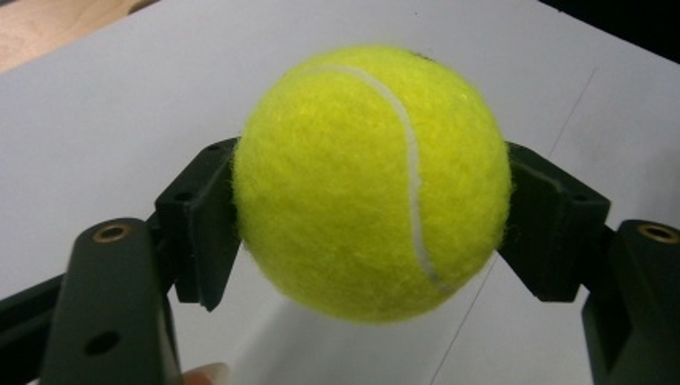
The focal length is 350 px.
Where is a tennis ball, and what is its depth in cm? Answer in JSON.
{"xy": [371, 169], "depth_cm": 7.2}
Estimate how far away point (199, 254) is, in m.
0.078
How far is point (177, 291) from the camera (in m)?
0.082
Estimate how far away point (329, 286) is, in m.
0.082
